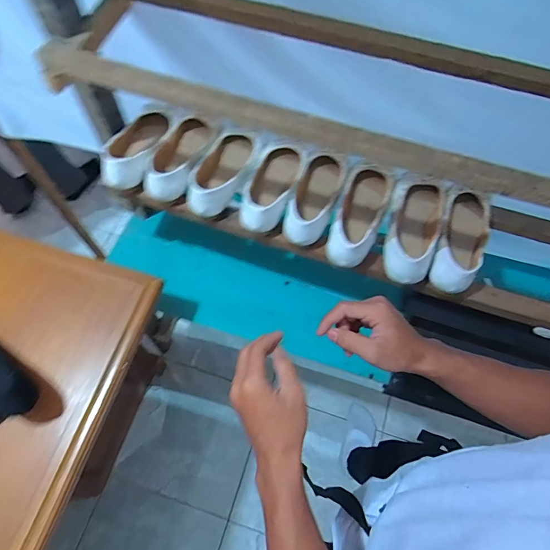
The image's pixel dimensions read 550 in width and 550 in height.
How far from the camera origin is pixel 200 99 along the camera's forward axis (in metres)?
0.500

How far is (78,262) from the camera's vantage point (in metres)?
0.707

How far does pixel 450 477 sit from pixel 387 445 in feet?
2.068

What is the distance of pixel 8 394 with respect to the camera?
543 mm

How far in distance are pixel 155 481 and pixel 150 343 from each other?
1.451 ft

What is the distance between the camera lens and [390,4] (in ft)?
1.838

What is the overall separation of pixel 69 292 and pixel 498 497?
674mm

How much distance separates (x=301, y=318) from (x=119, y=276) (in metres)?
0.363

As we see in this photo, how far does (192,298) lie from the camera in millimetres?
855

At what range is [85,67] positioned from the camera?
0.502m

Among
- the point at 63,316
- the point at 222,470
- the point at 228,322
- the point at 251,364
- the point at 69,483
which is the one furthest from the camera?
the point at 222,470

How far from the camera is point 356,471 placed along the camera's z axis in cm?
115.0

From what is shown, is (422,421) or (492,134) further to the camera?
(422,421)

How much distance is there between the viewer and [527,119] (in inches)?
23.10

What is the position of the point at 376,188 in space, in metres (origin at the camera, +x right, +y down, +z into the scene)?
(0.181, -0.155, 0.728)

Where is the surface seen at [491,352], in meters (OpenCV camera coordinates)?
(0.486, 0.175, 0.899)

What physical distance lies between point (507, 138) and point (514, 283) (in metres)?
0.416

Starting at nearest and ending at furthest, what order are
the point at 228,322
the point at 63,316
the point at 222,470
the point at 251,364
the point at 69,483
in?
1. the point at 251,364
2. the point at 69,483
3. the point at 63,316
4. the point at 228,322
5. the point at 222,470

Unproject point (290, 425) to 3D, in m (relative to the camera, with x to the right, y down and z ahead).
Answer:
(0.015, 0.146, 0.382)

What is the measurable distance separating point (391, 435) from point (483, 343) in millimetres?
593

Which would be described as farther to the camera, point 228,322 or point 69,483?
point 228,322

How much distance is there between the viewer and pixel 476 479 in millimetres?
331

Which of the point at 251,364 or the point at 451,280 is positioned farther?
the point at 451,280
